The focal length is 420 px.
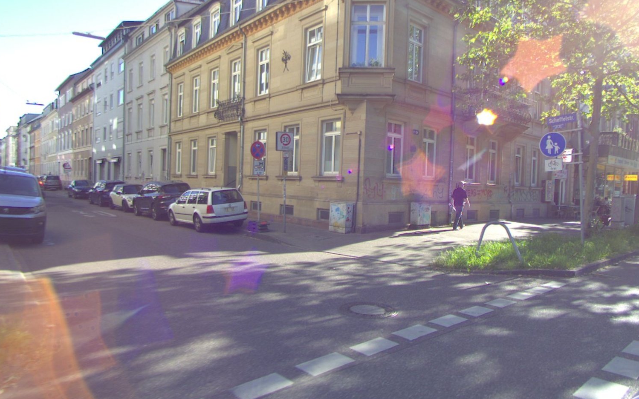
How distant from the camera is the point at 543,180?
23.4m

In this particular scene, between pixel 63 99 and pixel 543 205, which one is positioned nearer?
pixel 543 205

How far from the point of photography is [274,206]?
17.5 metres

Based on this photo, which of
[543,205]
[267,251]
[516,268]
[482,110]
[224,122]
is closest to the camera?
[516,268]

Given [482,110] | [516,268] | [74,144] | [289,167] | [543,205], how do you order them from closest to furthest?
[516,268], [289,167], [482,110], [543,205], [74,144]

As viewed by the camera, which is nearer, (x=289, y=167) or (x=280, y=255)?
(x=280, y=255)

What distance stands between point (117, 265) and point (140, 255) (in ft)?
3.43

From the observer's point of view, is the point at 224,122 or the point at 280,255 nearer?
the point at 280,255

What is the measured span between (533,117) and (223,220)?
14522 mm

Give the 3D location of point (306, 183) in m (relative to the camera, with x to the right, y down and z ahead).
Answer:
(-0.49, -0.57, 16.09)

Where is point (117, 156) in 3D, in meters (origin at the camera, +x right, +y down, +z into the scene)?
(-17.37, -3.57, 35.70)

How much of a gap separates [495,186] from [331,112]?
9.16m

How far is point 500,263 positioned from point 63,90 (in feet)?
215

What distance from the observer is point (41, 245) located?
9.95 m

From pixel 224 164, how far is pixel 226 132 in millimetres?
1551

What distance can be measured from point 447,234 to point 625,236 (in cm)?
521

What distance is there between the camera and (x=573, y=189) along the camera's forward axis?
26.0 metres

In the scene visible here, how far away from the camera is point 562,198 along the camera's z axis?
25.7m

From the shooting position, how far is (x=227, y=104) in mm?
20767

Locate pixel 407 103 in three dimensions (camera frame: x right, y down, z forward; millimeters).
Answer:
(3077, -3255, 14918)

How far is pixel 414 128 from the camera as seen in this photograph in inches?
608

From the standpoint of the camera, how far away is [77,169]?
5083 centimetres

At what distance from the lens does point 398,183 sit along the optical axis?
1499 cm
